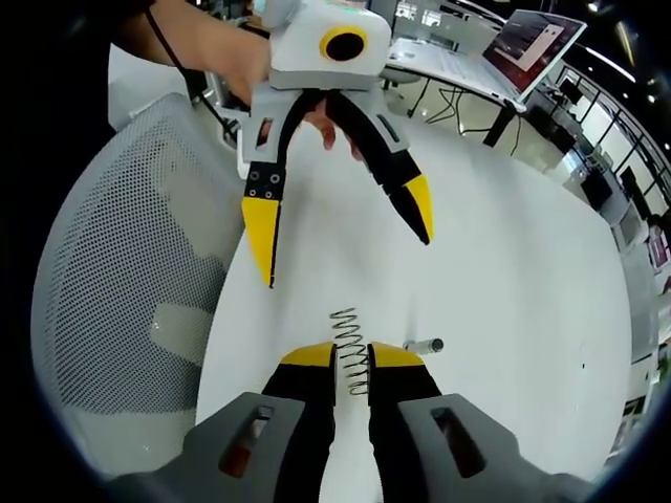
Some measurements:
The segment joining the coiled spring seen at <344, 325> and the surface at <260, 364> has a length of 88 mm.
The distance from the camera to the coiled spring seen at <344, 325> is 200 mm.
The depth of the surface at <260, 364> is 174 mm.
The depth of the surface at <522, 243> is 273 mm.
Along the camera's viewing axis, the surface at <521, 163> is 394 mm out.
